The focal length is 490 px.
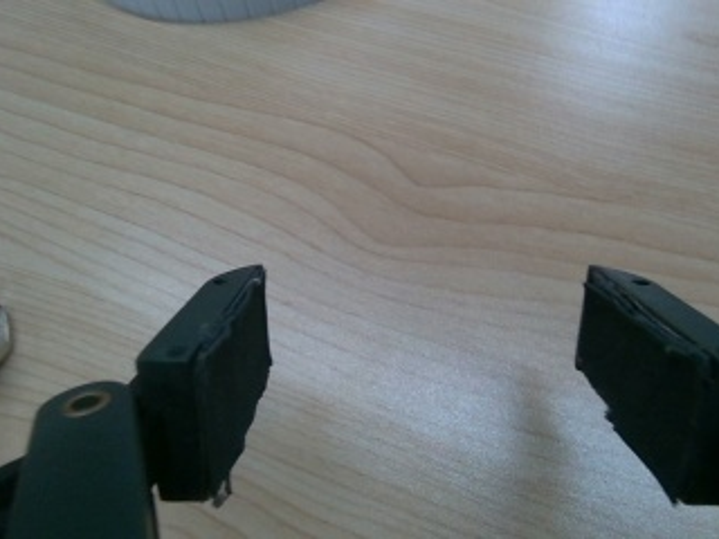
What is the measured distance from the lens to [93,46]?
210 millimetres

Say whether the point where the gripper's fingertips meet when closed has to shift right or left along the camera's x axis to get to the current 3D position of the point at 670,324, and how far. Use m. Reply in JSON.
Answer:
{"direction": "right", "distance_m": 0.033}

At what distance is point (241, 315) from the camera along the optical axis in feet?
0.270

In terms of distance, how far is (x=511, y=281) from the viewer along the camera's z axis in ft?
0.452

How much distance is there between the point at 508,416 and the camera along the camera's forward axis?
120 mm

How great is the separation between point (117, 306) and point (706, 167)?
0.615ft

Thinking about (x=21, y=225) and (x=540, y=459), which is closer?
(x=540, y=459)

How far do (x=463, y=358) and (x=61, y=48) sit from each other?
210 millimetres

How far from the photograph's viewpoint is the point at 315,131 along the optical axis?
173mm

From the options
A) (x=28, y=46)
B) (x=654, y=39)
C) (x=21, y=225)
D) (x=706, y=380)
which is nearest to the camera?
(x=706, y=380)

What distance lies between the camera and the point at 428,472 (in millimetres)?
115

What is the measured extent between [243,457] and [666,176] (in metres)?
0.150

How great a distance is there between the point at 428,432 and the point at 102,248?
114 mm

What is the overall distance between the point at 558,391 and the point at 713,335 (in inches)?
2.31

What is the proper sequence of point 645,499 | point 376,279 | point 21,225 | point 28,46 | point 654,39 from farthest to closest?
point 28,46, point 654,39, point 21,225, point 376,279, point 645,499

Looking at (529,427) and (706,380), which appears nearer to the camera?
(706,380)

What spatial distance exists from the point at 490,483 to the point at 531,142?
0.109m

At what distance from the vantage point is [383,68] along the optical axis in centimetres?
18.7

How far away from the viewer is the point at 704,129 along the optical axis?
159 millimetres

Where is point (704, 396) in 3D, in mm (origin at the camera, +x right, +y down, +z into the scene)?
(46, 17, 62)

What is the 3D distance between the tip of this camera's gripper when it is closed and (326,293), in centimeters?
3.7

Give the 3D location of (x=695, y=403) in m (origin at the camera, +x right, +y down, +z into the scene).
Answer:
(0.045, 0.018, 0.064)

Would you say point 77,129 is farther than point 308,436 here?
Yes

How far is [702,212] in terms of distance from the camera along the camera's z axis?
144mm

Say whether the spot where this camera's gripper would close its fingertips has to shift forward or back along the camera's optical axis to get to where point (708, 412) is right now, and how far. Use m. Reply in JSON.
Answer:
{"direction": "back", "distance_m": 0.049}

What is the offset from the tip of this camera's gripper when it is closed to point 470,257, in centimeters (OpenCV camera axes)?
(1.9, -1.0, 3.1)

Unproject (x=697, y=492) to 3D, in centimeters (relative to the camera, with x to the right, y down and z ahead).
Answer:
(4.7, 3.1, 6.6)
